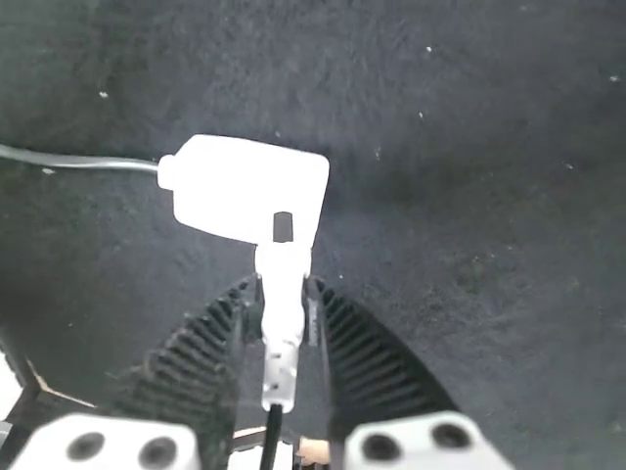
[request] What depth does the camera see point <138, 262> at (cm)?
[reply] around 18.8cm
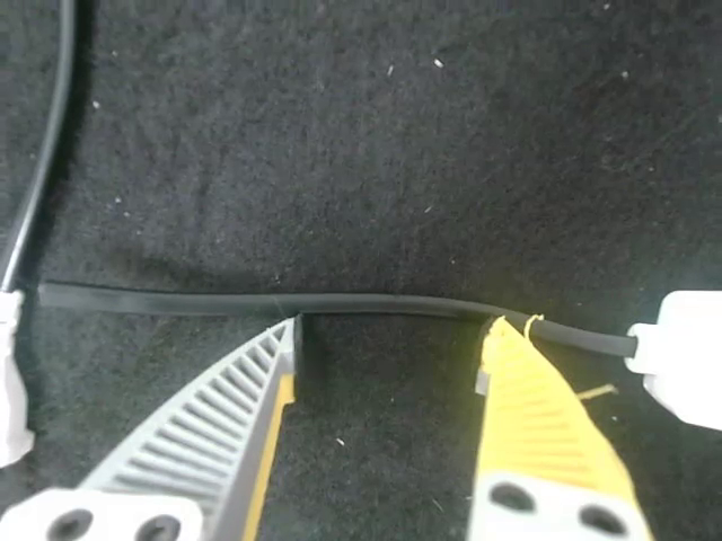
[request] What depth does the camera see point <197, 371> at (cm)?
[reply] around 12.3cm
